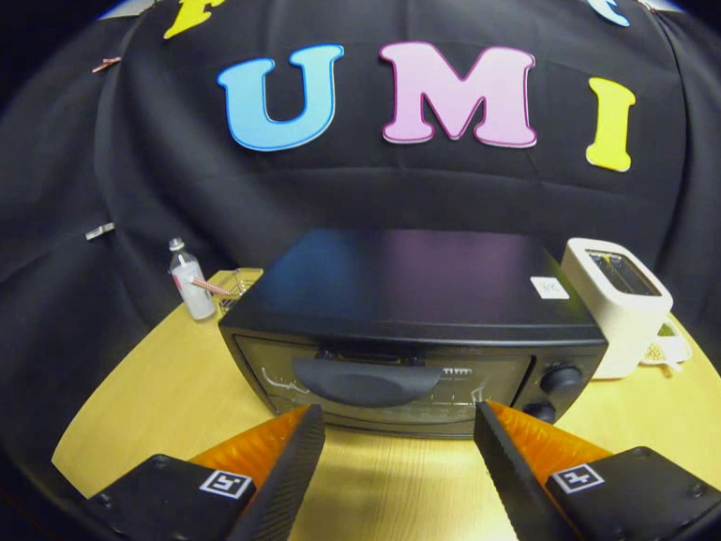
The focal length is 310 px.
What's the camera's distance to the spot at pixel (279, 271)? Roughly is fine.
13 in

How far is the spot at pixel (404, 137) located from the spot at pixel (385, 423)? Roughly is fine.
27 in

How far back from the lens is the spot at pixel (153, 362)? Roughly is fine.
19 in

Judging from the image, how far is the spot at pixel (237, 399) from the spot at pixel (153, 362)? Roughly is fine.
10 in

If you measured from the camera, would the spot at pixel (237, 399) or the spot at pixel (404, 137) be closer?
The spot at pixel (237, 399)

